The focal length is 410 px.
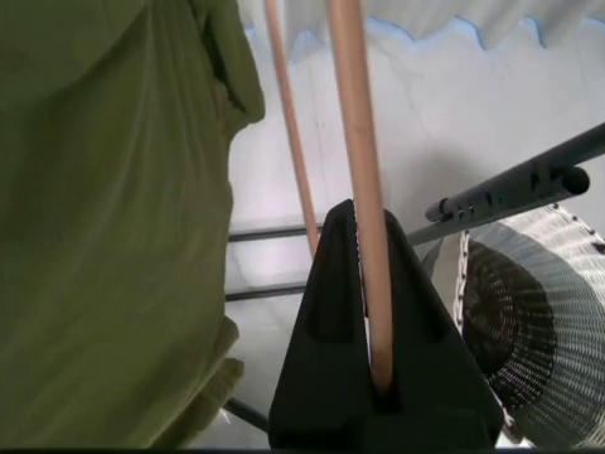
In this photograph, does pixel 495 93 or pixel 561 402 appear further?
pixel 495 93

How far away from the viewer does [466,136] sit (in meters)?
1.136

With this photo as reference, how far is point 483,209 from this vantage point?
0.445 m

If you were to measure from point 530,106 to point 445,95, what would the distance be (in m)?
0.262

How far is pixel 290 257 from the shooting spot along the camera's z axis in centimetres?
104.4

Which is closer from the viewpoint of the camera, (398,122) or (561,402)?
(561,402)

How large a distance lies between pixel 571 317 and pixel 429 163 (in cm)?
51.7

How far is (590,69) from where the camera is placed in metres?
1.182

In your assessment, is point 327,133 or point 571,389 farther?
point 327,133

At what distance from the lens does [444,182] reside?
3.650ft

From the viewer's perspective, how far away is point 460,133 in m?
1.136

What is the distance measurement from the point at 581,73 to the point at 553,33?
0.154 m

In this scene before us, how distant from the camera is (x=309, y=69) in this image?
1.116 metres

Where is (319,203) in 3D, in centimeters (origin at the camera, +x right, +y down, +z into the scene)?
(4.6, -6.1, 106.5)

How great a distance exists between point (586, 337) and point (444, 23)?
0.897 metres

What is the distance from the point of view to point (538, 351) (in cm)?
92.3

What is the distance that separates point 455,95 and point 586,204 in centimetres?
49.7

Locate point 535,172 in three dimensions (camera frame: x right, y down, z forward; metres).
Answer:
(0.209, -0.049, 0.352)

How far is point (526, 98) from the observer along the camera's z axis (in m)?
1.162

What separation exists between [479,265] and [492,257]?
0.062 metres

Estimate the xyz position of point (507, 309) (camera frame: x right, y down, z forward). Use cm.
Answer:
(51.8, 20.8, 99.7)
